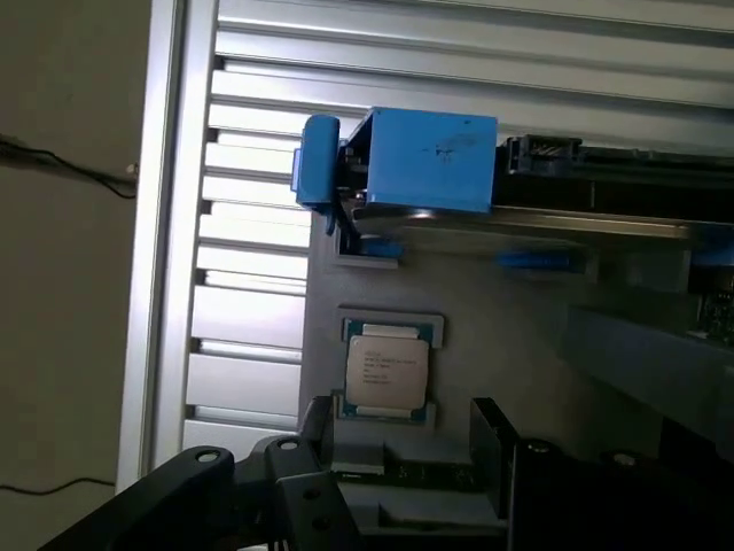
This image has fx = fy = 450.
**Straight-line distance, the spot at (x=410, y=390) to the spot at (x=47, y=309)?
Options: 54 centimetres | 79 centimetres | 116 centimetres | 37 centimetres**
116 centimetres

**Estimate the true distance between the blue bracket near (x=418, y=160) and the cpu near (x=388, y=370).
Options: 9 centimetres | 16 centimetres**
16 centimetres

**The spot at (x=44, y=495) is further than the blue bracket near (x=418, y=160) by how much?
Options: 102 centimetres | 48 centimetres**
102 centimetres

**Could you work out the distance between the spot at (x=28, y=509) and the spot at (x=623, y=292)?
Options: 290 centimetres | 143 centimetres**
143 centimetres

**If I drew a straight line from the spot at (x=29, y=211) to the spot at (x=718, y=308), how long would it be?
Options: 198 centimetres | 86 centimetres | 57 centimetres | 131 centimetres**
131 centimetres

**From the camera's point of view, which is nearer: the cpu near (x=388, y=370) or the spot at (x=29, y=211)?
Options: the spot at (x=29, y=211) | the cpu near (x=388, y=370)**
the cpu near (x=388, y=370)

**which of the spot at (x=718, y=308) and the spot at (x=47, y=309) does the camera see from farther away
Options: the spot at (x=718, y=308) | the spot at (x=47, y=309)**
the spot at (x=47, y=309)

**Which one's nearer, the spot at (x=28, y=509) or the spot at (x=623, y=292)?
Options: the spot at (x=28, y=509) | the spot at (x=623, y=292)**
the spot at (x=623, y=292)

